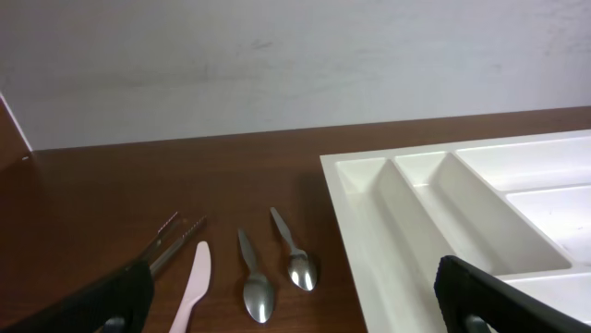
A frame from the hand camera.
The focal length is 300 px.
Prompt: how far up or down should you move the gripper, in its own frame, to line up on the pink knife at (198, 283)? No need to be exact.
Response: Move the gripper 17 cm down.

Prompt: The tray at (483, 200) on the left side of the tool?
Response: no

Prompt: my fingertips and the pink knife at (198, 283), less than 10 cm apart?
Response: no

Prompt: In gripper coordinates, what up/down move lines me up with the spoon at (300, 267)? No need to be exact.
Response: The gripper should go 15 cm down.

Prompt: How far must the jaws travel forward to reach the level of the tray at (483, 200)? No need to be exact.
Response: Roughly 21 cm ahead of the tips.

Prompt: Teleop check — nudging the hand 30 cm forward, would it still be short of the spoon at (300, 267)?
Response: no

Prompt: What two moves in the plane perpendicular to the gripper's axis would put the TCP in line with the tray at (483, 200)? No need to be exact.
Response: Shift 21 cm right and 11 cm down.

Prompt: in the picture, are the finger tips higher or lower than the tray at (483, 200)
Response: In the picture, the finger tips appear lower than the tray at (483, 200).

